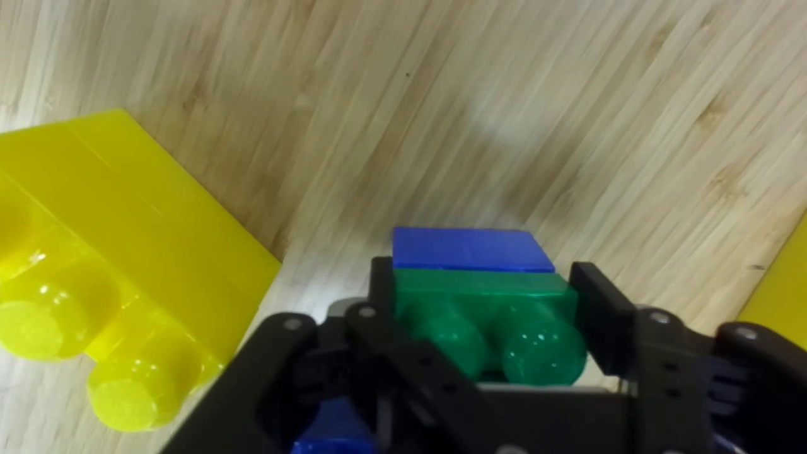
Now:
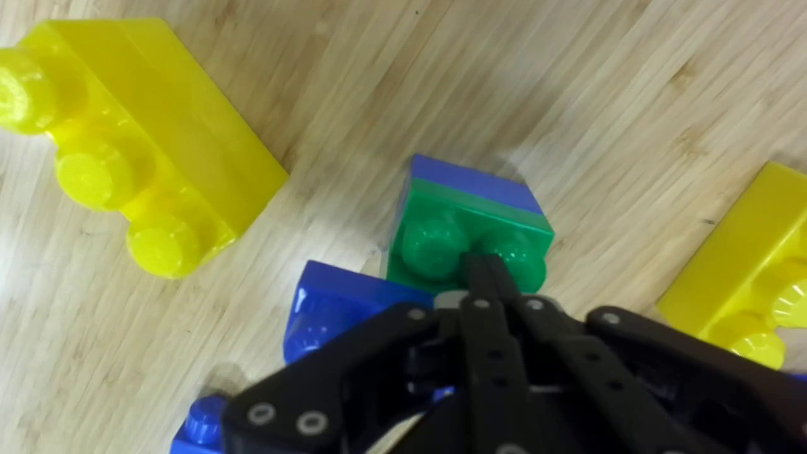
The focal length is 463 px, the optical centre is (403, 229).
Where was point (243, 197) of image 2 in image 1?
[228, 308]
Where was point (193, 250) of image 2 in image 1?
[169, 394]
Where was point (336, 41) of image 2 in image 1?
[321, 114]
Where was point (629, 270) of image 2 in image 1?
hidden
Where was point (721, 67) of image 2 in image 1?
[753, 100]
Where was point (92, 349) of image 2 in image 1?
out of view
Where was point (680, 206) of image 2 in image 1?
[723, 253]
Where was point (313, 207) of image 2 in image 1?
[312, 293]
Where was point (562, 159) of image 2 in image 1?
[586, 216]
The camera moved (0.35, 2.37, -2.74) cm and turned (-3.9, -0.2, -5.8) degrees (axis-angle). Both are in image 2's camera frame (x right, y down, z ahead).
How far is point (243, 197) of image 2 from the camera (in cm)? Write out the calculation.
Match in image 1: (228, 308)
Lens distortion: small
Corrected for the turn = (228, 308) rotated by (3.9, 0.2, 5.8) degrees = (226, 258)
Disparity in y = 258 - 197 = 61 px
Pixels from centre = 258 - 229 = 29 px
Depth = (focal length * move down - pixels from centre * move ahead) / disparity = (463 * 2.37 - 29 * (-2.74)) / 61 = (1097.31 - (-79.46)) / 61 = 1176.77 / 61 = 19.3 cm
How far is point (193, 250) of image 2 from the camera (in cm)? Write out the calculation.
Match in image 1: (169, 394)
Lens distortion: small
Corrected for the turn = (169, 394) rotated by (3.9, 0.2, 5.8) degrees = (162, 335)
Disparity in y = 335 - 250 = 85 px
Pixels from centre = 335 - 229 = 106 px
Depth = (focal length * move down - pixels from centre * move ahead) / disparity = (463 * 2.37 - 106 * (-2.74)) / 85 = (1097.31 - (-290.44)) / 85 = 1387.75 / 85 = 16.3 cm
